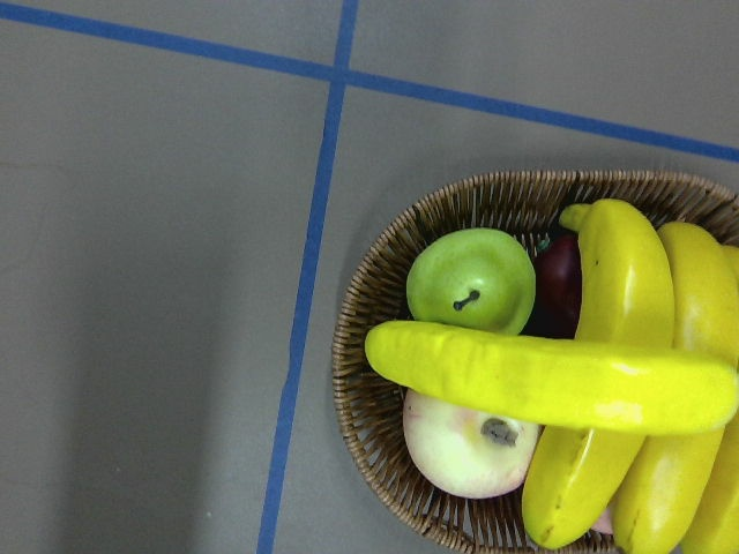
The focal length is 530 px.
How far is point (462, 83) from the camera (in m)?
0.362
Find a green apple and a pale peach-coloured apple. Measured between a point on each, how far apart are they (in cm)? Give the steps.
Green apple: pixel (473, 277), depth ≈ 29.7 cm
Pale peach-coloured apple: pixel (473, 453), depth ≈ 28.4 cm
Difference in the image plane ≈ 9.4 cm
Depth difference = 29.7 - 28.4 = 1.3 cm
Straight-line distance = √(difference in the image plane² + depth difference²) = √(9.4² + 1.3²) = 9.5 cm
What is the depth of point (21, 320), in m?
0.333
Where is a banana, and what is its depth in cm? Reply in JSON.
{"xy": [658, 496], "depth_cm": 25.3}
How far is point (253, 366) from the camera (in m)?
0.349
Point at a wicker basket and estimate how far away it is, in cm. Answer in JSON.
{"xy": [522, 204], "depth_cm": 34.0}
